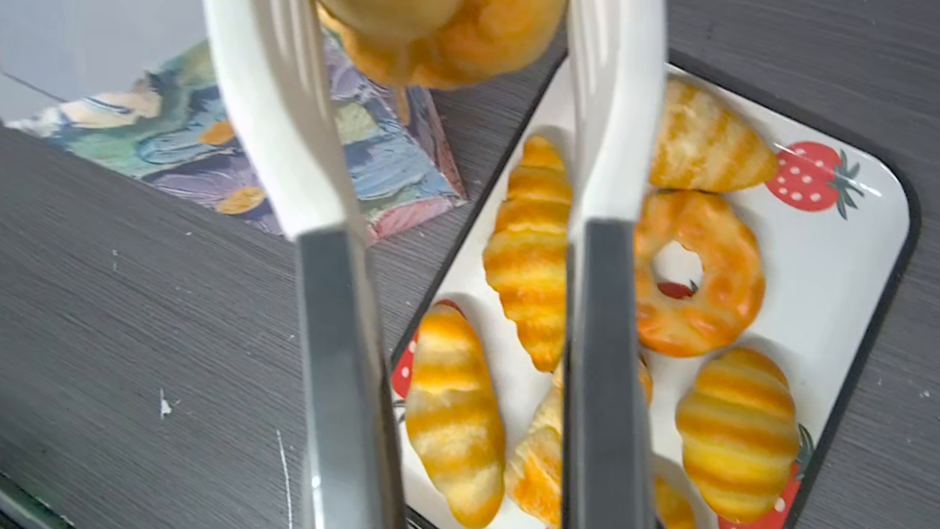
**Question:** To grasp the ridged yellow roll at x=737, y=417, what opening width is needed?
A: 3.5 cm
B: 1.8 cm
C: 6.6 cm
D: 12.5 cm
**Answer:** C

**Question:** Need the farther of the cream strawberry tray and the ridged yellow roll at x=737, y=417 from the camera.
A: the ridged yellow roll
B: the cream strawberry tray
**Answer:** B

